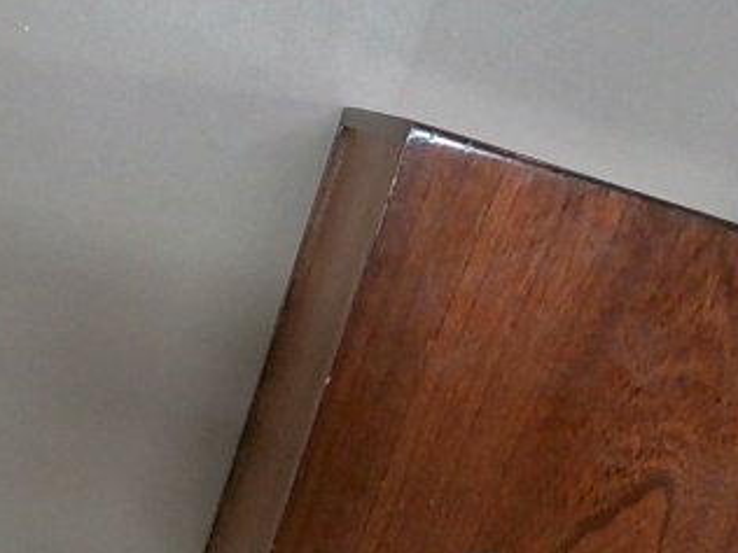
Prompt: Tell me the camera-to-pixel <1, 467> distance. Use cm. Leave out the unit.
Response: 57.9

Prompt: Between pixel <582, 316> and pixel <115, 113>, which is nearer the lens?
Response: pixel <582, 316>

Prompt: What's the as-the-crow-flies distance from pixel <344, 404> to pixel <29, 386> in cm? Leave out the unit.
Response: 28.1

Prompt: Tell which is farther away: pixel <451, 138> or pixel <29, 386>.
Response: pixel <29, 386>

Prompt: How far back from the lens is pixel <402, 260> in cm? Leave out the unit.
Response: 37.7

